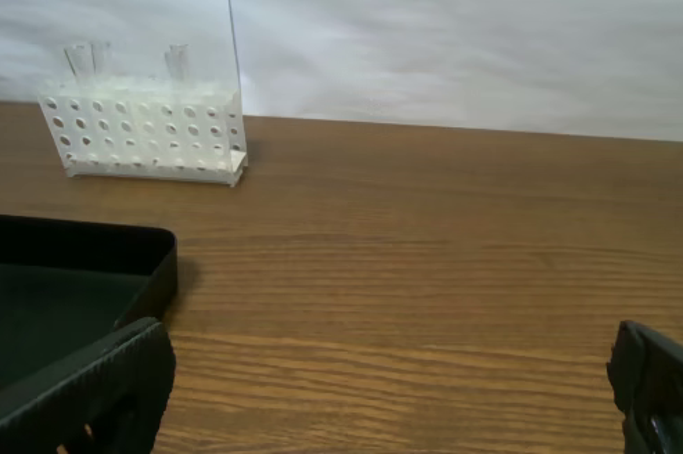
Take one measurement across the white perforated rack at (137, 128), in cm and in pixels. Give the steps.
Physical span ≈ 18.9 cm
Edge pixels: (41, 107), (242, 118)
Span in pixels = sqrt((242 - 41)^2 + (118 - 107)^2) = 201 px
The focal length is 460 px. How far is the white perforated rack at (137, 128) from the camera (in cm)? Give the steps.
Depth = focal length * physical span / span in pixels = 460 * 18.9 / 201 = 43.3 cm
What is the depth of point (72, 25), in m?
0.562
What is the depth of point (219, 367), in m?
0.285
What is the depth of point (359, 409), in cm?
26.6
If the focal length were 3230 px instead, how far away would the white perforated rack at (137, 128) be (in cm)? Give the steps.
Depth = focal length * physical span / span in pixels = 3230 * 18.9 / 201 = 303.7 cm
